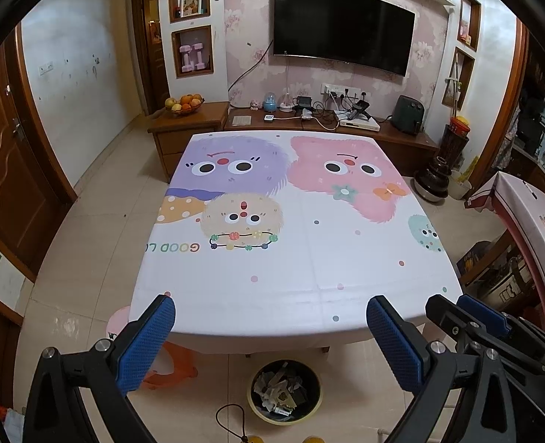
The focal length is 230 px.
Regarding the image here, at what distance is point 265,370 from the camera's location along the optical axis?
64.7 centimetres

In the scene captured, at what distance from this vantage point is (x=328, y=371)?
2.593ft

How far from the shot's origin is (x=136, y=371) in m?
0.064

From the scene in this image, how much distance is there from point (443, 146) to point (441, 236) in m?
0.859

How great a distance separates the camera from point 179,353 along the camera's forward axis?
73.7 cm

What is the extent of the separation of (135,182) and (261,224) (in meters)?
1.630

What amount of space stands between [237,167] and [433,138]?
2.087 metres

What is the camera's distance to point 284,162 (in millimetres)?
609

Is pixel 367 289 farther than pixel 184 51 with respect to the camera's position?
No

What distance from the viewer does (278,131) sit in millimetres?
743

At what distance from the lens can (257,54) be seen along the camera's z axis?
4.430ft

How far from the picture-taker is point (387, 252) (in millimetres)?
418

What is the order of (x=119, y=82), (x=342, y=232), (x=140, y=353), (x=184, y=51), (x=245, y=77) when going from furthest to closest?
(x=119, y=82)
(x=245, y=77)
(x=184, y=51)
(x=342, y=232)
(x=140, y=353)

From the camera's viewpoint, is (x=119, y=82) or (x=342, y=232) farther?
(x=119, y=82)

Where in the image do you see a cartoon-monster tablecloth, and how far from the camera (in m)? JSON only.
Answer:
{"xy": [291, 264], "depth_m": 0.396}

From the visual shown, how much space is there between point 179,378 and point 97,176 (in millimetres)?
1984

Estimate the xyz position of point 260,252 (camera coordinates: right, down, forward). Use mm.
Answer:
(-22, 56, 412)

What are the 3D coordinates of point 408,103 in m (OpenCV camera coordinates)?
(1.084, -0.958, 1.419)
